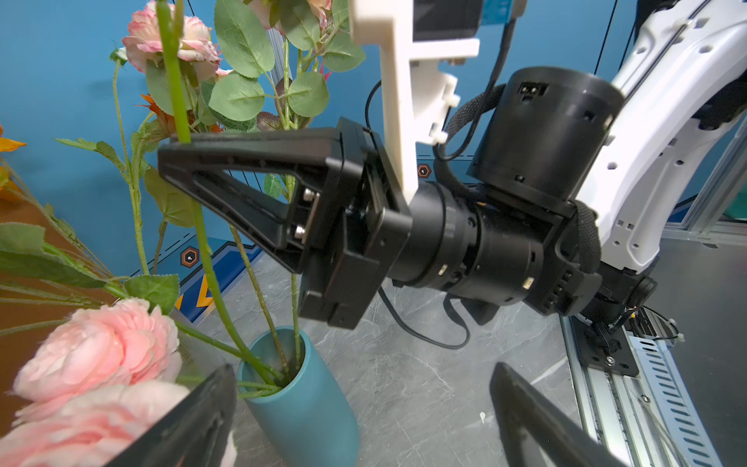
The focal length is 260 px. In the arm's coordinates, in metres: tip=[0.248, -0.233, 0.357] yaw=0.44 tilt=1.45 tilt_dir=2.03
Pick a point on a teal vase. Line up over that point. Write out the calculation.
Teal vase: at (307, 400)
Going straight down, the gripper lands: below the image
Gap right in the image ≈ -0.076 m
Gap up in the image ≈ 0.073 m
Image right, in the arm's axes = (cos(yaw), sin(yaw)) = (cos(0.44), sin(0.44)) = (0.905, 0.426)
Image up, in the arm's axes = (-sin(yaw), cos(yaw)) = (-0.426, 0.905)
Move = gap right * image right + gap up * image up = -0.076 * (0.905, 0.426) + 0.073 * (-0.426, 0.905) = (-0.100, 0.034) m
Goal = tip + move = (0.248, -0.233) + (-0.100, 0.034) = (0.148, -0.199) m
Distance to move = sqrt((-0.100)^2 + 0.034^2) = 0.106 m
Already lined up (within 0.02 m)? 0.106 >= 0.02, so no
